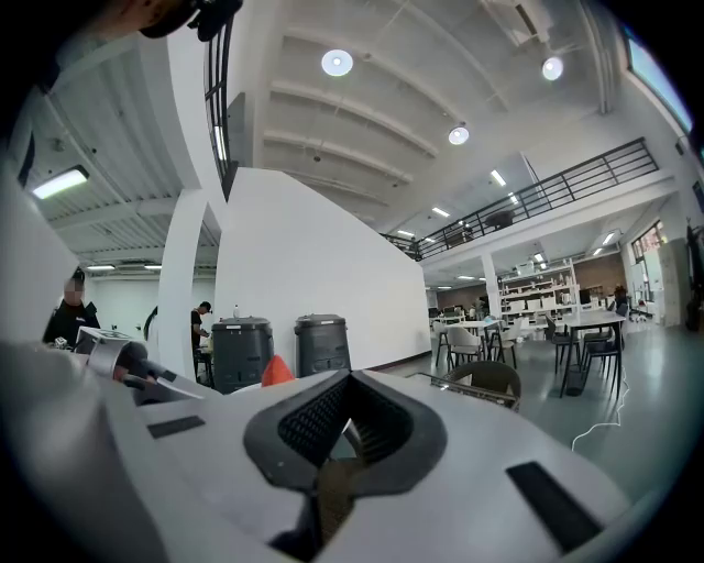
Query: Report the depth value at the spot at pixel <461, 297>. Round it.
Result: 7.2 m
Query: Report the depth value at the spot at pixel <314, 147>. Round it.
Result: 4.0 m
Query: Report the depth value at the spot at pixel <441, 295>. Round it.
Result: 8.0 m
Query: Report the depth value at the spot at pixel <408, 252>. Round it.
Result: 5.9 m
